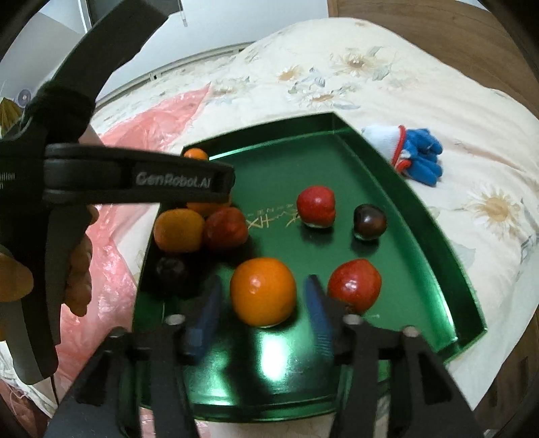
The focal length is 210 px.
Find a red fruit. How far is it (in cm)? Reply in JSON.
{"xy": [354, 286], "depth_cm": 10.3}
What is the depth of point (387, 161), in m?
0.16
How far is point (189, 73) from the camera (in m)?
0.87
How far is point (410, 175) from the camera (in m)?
0.19
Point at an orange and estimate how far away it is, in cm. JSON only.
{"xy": [263, 291], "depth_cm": 10.0}
